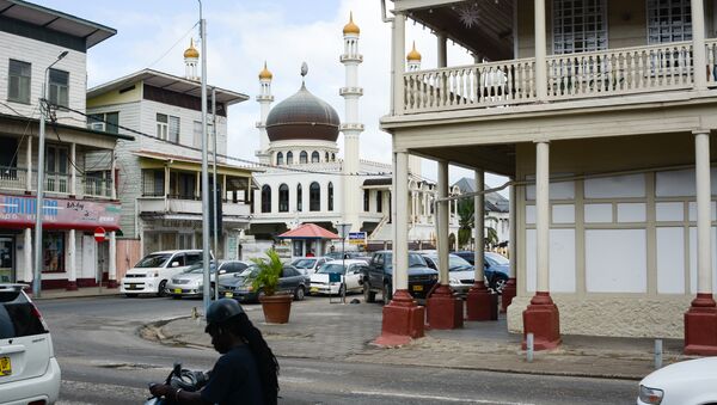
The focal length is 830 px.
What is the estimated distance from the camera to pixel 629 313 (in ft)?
54.0

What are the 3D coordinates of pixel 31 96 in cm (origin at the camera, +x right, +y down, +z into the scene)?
(-1443, -469, 3662)

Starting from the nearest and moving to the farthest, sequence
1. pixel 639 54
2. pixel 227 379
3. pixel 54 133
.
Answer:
pixel 227 379
pixel 639 54
pixel 54 133

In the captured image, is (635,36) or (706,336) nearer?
(706,336)

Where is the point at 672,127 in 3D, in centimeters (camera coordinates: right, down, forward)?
(557, -134, 1473)

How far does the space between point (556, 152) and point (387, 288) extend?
10604 mm

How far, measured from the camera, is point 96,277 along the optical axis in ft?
130

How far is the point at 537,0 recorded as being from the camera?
1552cm

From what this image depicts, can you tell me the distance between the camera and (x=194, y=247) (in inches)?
1854

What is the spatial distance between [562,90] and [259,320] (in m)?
10.5

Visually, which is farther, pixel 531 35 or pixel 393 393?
pixel 531 35

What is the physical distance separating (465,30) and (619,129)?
5.83 meters

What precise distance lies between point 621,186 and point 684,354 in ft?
13.4

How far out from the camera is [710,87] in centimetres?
1477

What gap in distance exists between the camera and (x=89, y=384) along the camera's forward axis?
1130cm

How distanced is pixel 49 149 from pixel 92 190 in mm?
2858

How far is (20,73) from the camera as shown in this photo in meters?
36.2

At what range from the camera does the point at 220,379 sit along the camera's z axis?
471cm

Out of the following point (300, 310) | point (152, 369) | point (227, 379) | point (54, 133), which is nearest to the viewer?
point (227, 379)

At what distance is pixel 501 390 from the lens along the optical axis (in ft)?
36.4

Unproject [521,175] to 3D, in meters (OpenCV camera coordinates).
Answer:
(3.48, -0.59, 17.70)

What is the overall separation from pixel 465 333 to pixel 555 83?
216 inches

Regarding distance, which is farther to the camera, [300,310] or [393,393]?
[300,310]
